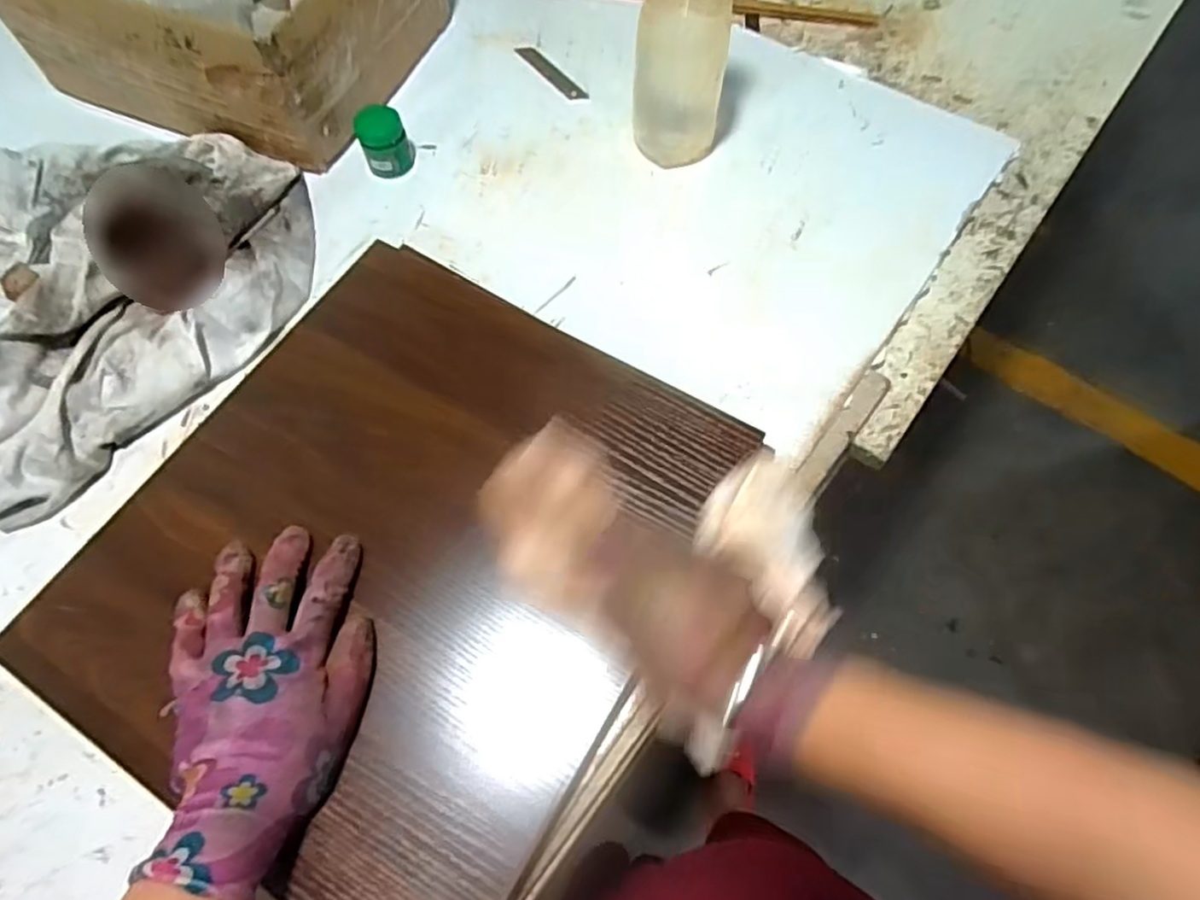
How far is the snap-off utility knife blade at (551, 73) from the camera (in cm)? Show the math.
Opposite edges: (520, 47), (582, 100)
True size ≈ 8.0 cm
Size in the image = √((582 − 520)² + (100 − 47)²) = 82 px
Focal length ≈ 660 px
Distance from the camera = focal length × true size / size in the image = 660 × 8.0 / 82 = 64.4 cm
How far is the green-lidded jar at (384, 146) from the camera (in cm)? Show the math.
Opposite edges: (366, 106), (400, 177)
True size ≈ 6.9 cm
Size in the image = √((400 − 366)² + (177 − 106)²) = 79 px
Distance from the camera = focal length × true size / size in the image = 660 × 6.9 / 79 = 57.6 cm
